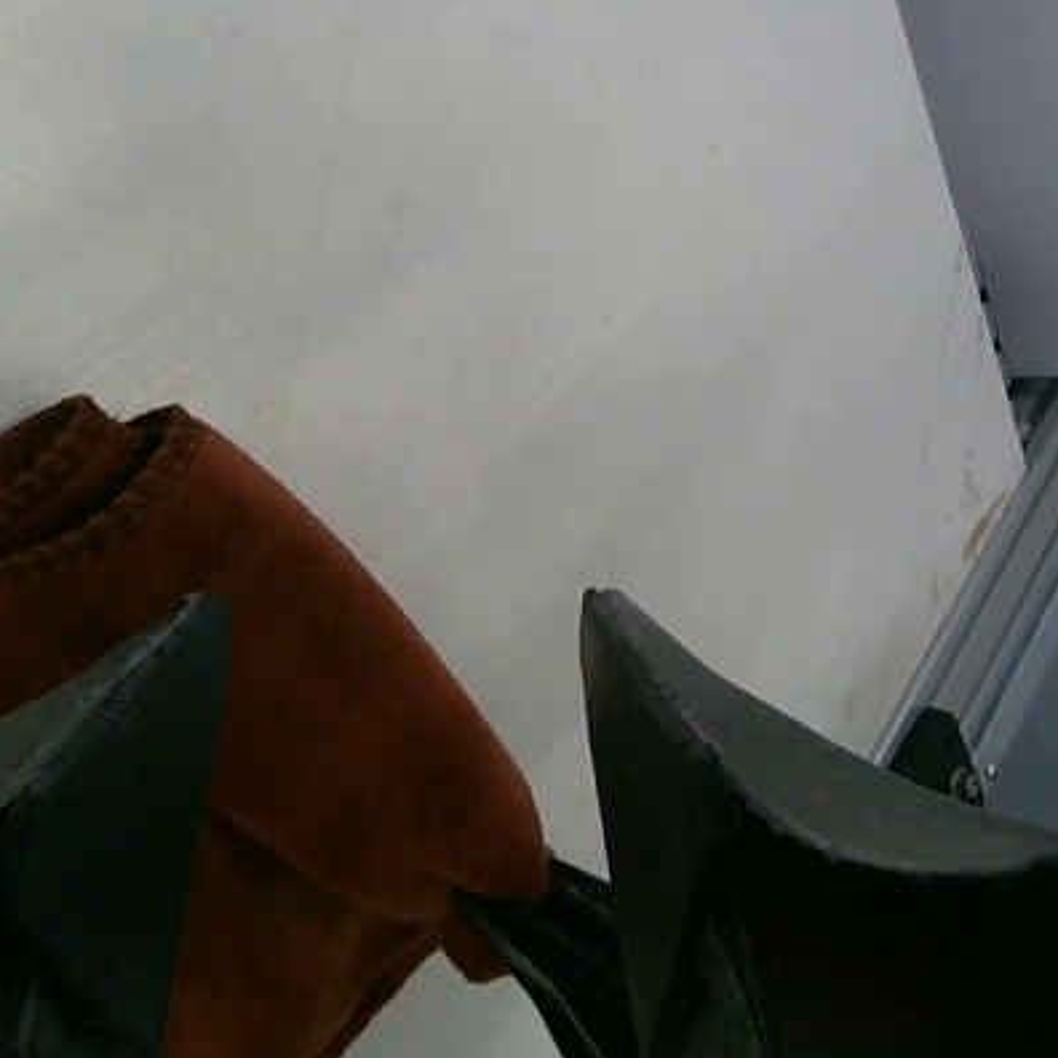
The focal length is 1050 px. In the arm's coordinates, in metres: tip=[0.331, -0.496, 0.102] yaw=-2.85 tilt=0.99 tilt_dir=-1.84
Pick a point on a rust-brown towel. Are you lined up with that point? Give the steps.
Rust-brown towel: pixel (372, 797)
Going straight down, the gripper lands at: (269, 562)
Gap right in the image ≈ 0.022 m
Gap up in the image ≈ -0.047 m
Image right, in the arm's axes = (cos(yaw), sin(yaw)) = (cos(-2.85), sin(-2.85)) = (-0.958, -0.287)
Image up, in the arm's axes = (-sin(yaw), cos(yaw)) = (0.287, -0.958)
Move = gap right × image right + gap up × image up = 0.022 × (-0.958, -0.287) + (-0.047) × (0.287, -0.958) = (-0.035, 0.039) m
Goal = tip + move = (0.331, -0.496) + (-0.035, 0.039) = (0.296, -0.457) m
Length of the move = √((-0.035)² + 0.039²) = 0.052 m
Lined up (within 0.02 m)? 0.052 ≥ 0.02, so no
